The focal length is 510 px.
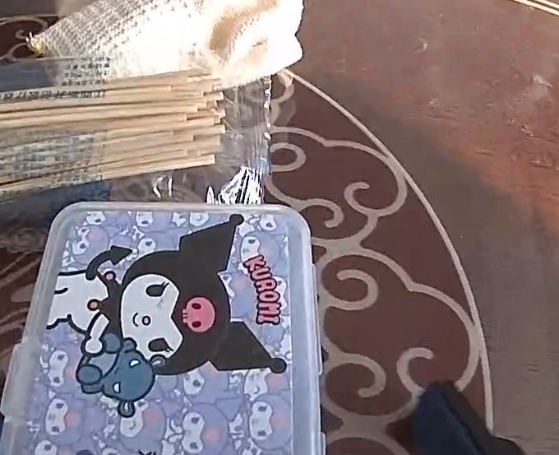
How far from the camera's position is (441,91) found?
0.21 m

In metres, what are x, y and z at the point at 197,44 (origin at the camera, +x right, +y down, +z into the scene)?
(-0.028, -0.064, 0.168)

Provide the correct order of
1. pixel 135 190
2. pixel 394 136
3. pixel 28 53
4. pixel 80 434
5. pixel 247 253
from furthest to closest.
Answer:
1. pixel 28 53
2. pixel 394 136
3. pixel 135 190
4. pixel 247 253
5. pixel 80 434

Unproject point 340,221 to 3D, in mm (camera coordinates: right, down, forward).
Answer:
(19, -2, 157)

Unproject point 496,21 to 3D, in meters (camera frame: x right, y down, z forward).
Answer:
(0.129, -0.120, 0.260)

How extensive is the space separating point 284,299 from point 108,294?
1.39 inches

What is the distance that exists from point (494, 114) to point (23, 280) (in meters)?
0.19

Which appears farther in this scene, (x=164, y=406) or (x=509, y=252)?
(x=509, y=252)

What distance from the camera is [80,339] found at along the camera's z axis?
3.56 inches

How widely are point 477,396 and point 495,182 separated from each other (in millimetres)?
84

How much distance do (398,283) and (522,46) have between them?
184 mm

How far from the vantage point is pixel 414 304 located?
141 mm

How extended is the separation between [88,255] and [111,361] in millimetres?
26

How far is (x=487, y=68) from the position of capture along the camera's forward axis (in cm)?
22.5

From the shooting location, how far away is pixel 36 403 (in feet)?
0.27

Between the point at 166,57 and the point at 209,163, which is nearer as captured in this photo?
the point at 209,163

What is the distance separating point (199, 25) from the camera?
0.550 ft

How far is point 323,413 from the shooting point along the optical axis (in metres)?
0.12

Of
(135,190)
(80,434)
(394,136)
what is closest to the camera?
(80,434)

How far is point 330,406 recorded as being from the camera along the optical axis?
120 mm

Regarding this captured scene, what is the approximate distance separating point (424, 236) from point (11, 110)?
0.443 feet

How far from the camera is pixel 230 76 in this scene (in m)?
0.17
